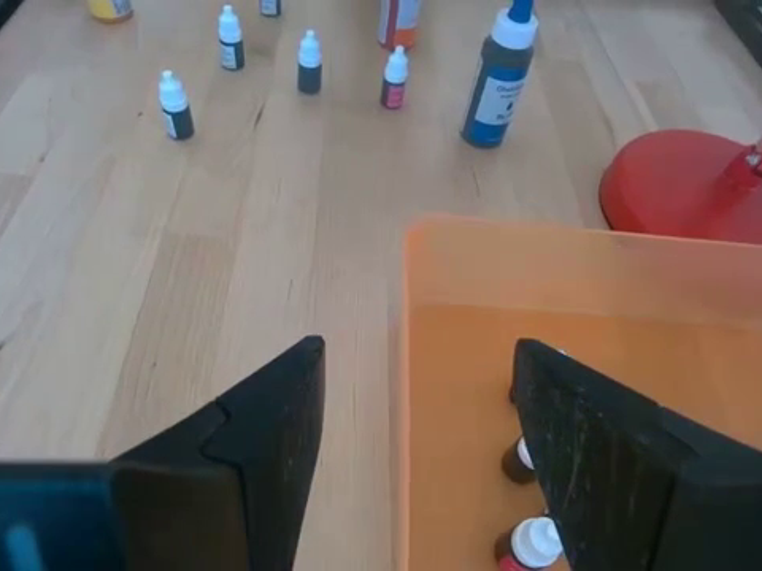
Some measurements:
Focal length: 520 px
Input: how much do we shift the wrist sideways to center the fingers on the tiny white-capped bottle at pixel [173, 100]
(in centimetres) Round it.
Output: For the tiny white-capped bottle at pixel [173, 100]: 15 centimetres left.
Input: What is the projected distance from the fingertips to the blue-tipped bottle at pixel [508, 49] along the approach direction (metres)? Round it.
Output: Around 0.27 metres to go.
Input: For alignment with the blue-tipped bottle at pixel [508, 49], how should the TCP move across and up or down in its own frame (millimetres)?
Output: The sideways and vertical offset from the gripper's axis to the blue-tipped bottle at pixel [508, 49] is 77 millimetres right and 82 millimetres up.
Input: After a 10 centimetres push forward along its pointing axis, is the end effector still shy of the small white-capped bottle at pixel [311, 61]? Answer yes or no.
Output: Yes
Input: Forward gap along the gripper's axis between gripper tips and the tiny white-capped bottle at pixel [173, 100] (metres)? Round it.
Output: Approximately 0.27 metres.
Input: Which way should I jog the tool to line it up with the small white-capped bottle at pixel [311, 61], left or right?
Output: I'd say left.
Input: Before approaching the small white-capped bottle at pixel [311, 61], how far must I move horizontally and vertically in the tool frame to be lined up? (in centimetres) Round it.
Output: The alignment correction needed for the small white-capped bottle at pixel [311, 61] in the gripper frame is 6 centimetres left and 8 centimetres up.
